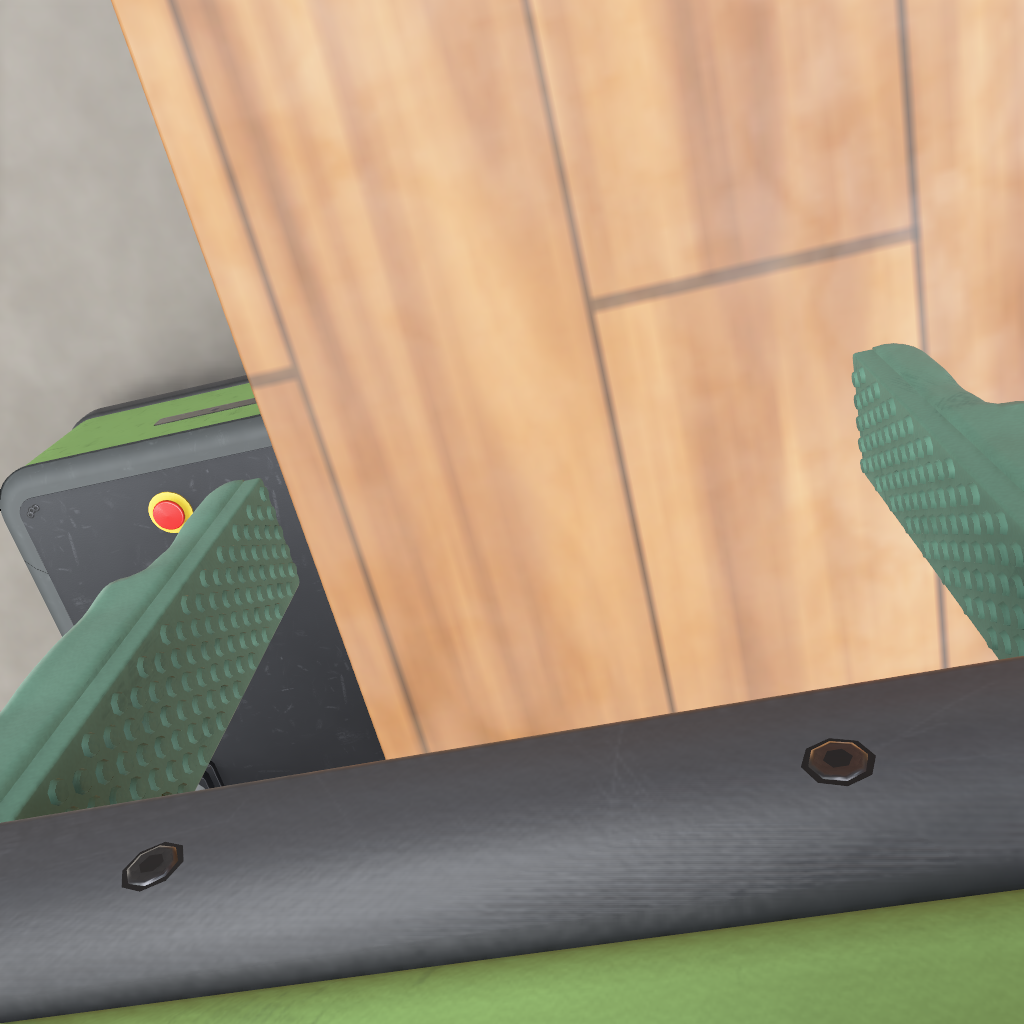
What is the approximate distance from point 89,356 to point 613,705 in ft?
3.399

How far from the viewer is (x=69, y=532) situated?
41.42 inches

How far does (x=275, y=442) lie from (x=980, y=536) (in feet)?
1.052

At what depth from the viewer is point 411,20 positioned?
1.093 ft

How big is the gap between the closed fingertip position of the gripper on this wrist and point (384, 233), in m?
0.210

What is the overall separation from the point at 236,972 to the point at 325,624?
3.428ft

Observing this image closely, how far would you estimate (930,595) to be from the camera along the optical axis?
0.416 m

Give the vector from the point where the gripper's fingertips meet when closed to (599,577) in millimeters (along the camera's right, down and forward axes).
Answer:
(29, 35, 235)

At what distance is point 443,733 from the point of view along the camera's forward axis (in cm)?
46.0

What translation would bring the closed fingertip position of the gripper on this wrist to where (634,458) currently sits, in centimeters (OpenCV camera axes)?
(4.1, -1.5, 21.1)

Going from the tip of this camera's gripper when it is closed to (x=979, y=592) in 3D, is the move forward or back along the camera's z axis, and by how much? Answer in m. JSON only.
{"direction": "back", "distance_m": 0.058}

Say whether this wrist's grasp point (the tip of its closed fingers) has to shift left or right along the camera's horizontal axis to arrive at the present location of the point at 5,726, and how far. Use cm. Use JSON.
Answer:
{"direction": "left", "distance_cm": 7.1}

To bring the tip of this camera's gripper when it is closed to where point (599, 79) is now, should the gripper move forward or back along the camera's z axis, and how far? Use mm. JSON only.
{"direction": "forward", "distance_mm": 153}

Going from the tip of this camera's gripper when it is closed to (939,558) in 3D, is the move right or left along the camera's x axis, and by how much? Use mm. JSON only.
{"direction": "right", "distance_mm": 54}

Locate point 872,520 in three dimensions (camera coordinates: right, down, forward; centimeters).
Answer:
(14.9, 0.4, 40.3)

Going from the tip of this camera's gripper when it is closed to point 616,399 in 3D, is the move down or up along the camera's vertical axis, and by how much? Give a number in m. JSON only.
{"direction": "up", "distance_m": 0.037}

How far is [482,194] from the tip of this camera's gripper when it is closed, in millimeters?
203

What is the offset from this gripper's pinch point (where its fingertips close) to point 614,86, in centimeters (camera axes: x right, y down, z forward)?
(2.7, -14.0, 15.3)

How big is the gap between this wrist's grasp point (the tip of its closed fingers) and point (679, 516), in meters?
0.230

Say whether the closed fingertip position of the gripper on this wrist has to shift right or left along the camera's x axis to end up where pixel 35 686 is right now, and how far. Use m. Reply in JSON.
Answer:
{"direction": "left", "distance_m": 0.071}
